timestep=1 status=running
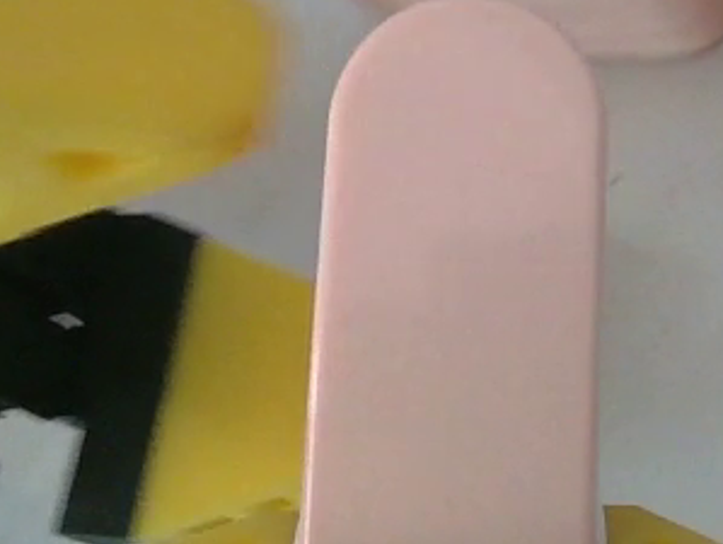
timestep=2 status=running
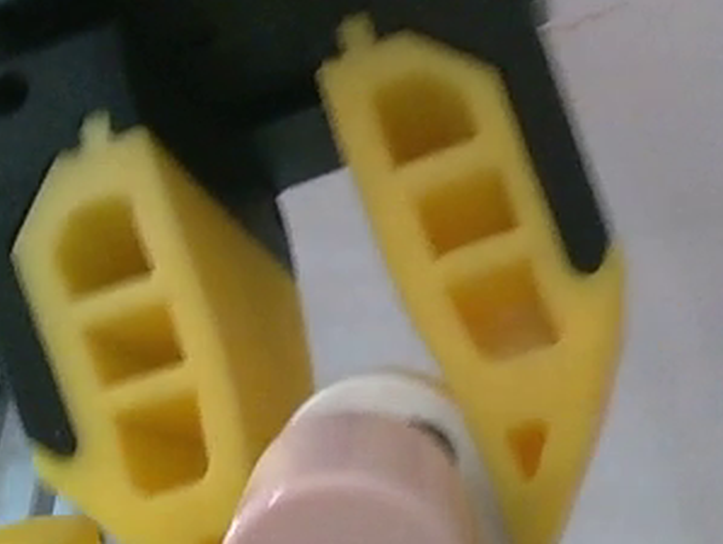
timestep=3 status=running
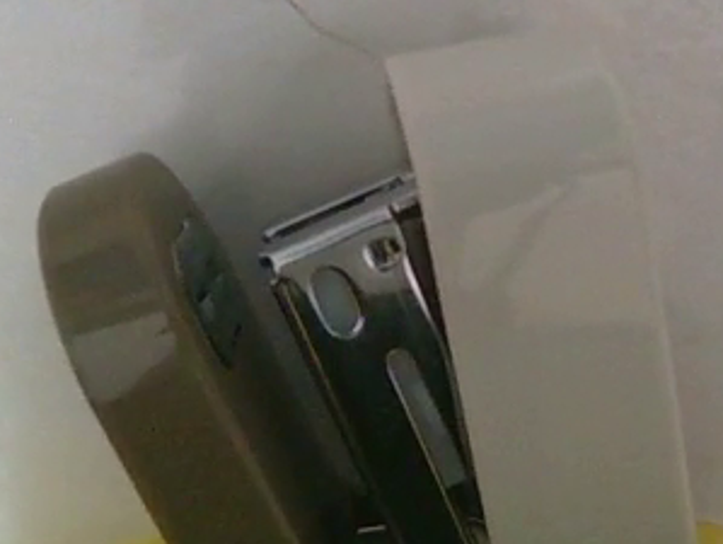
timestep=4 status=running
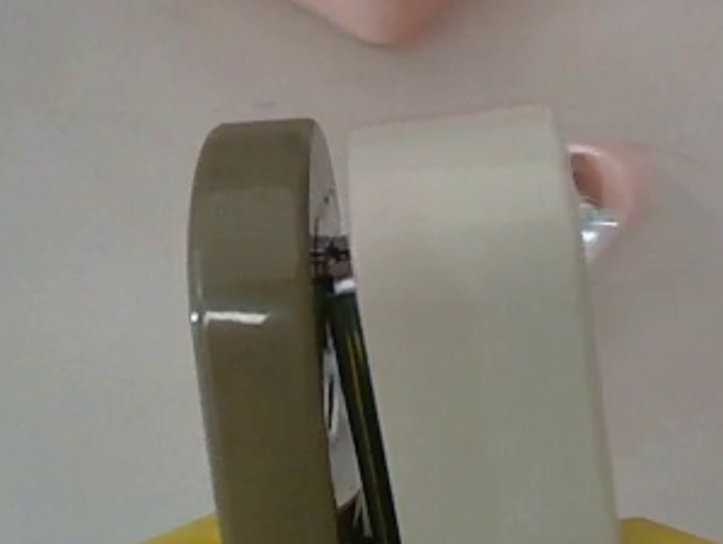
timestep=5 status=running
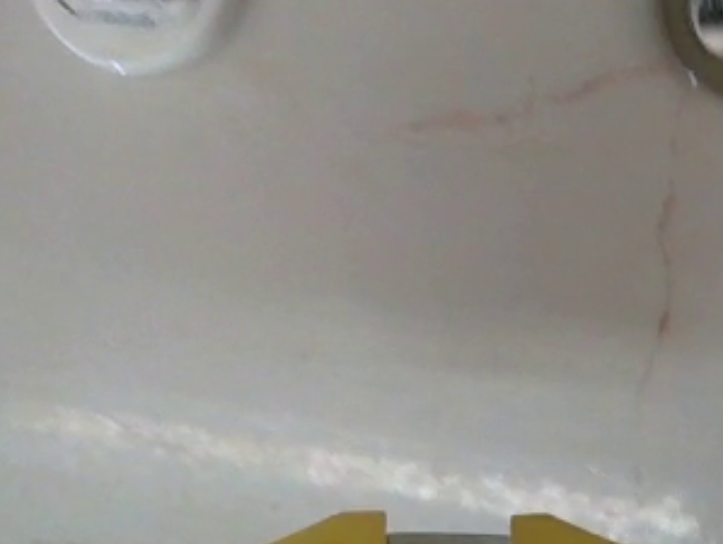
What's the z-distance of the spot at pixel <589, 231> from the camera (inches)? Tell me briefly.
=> 5.0 inches or so.
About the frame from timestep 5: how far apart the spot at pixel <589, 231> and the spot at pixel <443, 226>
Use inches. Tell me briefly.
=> Roughly 0.8 inches.
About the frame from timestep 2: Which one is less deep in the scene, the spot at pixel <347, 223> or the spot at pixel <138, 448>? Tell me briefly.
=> The spot at pixel <138, 448>, it seems.
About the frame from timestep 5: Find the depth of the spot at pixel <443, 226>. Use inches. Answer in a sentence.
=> The camera is 5.2 inches from the spot at pixel <443, 226>.
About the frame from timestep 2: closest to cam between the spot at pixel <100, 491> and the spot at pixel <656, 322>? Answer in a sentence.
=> It looks like the spot at pixel <100, 491> is nearer.
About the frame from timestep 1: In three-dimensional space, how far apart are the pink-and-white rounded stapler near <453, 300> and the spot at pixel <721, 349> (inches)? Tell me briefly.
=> About 6.2 inches, straight-line.
